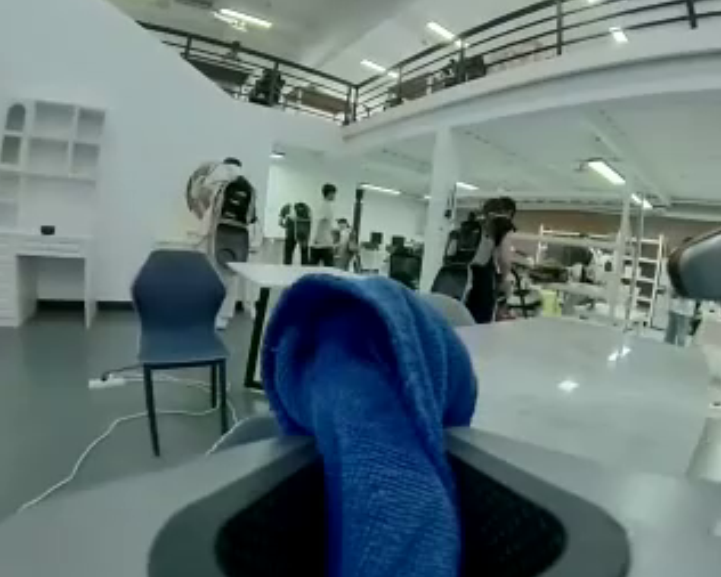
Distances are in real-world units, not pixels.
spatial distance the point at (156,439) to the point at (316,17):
7.7 m
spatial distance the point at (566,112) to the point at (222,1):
6.8 m
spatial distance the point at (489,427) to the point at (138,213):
3.3 m
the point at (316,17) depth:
5.9 m
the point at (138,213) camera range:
2.8 m
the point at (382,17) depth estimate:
4.6 m
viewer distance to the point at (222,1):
5.4 m
